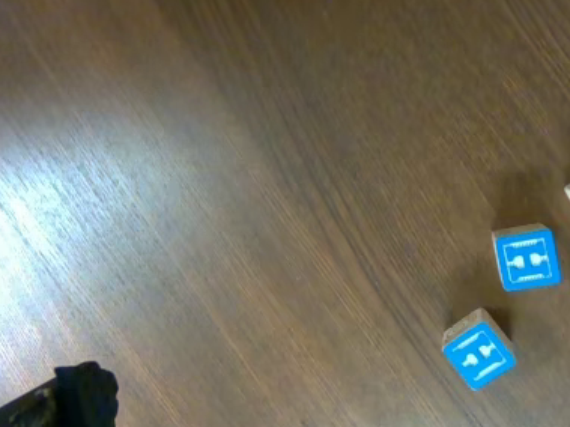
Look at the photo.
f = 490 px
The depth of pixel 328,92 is 0.309m.
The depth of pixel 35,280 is 0.407m.
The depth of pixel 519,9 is 0.263m.
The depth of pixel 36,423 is 0.079m.
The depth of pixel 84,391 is 0.088m.
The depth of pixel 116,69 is 0.363m.
